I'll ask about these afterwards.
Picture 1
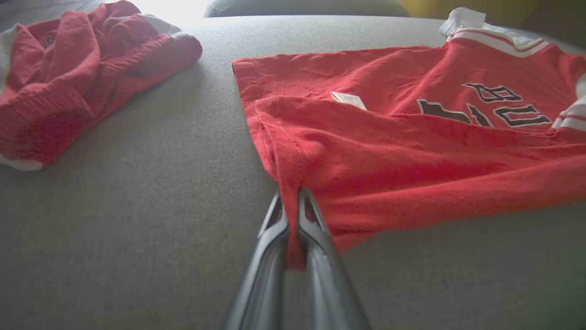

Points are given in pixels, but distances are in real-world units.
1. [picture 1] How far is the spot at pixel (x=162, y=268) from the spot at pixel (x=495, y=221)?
roughly 21.6 centimeters
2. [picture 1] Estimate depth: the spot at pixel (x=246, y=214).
Roughly 13.8 centimeters.
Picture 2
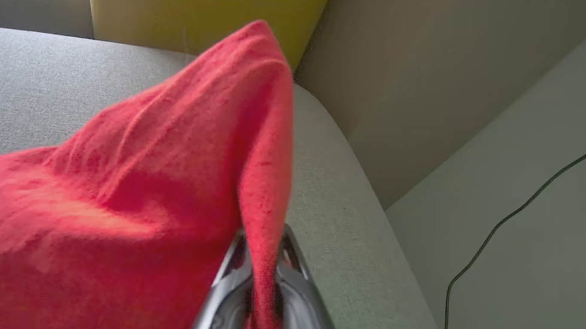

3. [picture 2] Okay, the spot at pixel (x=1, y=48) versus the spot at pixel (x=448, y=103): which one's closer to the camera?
Looks like the spot at pixel (x=1, y=48).
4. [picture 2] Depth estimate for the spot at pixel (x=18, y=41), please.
Somewhere near 25.3 centimeters.
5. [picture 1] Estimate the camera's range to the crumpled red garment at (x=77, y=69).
Maybe 15.3 centimeters.
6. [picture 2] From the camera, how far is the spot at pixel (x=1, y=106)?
Roughly 19.6 centimeters.
